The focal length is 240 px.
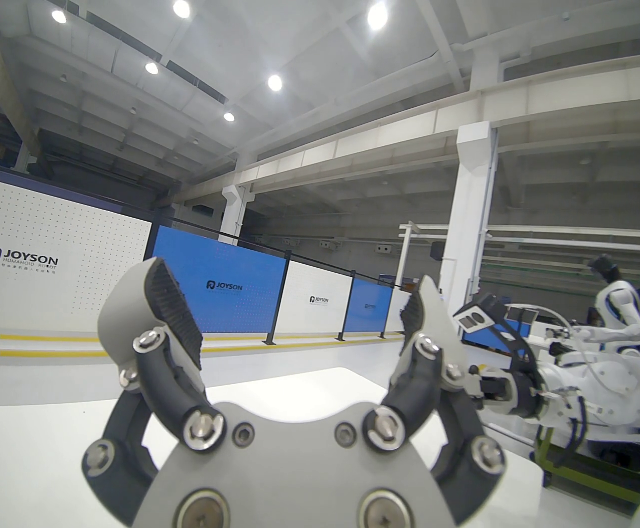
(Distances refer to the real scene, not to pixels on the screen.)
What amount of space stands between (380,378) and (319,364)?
692 millimetres

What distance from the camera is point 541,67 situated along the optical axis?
5546mm

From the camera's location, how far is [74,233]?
1.453 metres

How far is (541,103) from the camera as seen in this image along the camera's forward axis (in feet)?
17.281

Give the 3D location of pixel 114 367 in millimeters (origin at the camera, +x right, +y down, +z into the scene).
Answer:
(-1387, 699, 1454)

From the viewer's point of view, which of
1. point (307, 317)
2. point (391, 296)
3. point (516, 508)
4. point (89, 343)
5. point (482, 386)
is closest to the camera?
point (482, 386)

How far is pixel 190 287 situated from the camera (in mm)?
2102

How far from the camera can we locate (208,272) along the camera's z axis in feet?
7.243

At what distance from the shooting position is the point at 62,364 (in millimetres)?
1283

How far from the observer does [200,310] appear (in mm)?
2196

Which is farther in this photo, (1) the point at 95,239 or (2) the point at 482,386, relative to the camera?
(1) the point at 95,239

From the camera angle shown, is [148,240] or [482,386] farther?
[148,240]

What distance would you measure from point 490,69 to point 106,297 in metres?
9.010

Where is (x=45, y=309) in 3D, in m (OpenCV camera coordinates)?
(-1.864, 0.310, 1.385)

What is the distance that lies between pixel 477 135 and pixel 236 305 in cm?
661.8

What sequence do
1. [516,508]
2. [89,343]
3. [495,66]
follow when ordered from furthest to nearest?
[495,66]
[89,343]
[516,508]

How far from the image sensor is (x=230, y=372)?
1.863 meters

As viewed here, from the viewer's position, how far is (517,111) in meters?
5.549

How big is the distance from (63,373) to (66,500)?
1.648 m

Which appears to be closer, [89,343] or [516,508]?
[516,508]

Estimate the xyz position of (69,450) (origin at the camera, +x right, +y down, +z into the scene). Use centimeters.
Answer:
(-34.9, 26.3, 27.3)

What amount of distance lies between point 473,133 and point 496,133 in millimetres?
825

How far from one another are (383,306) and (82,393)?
4.430 m
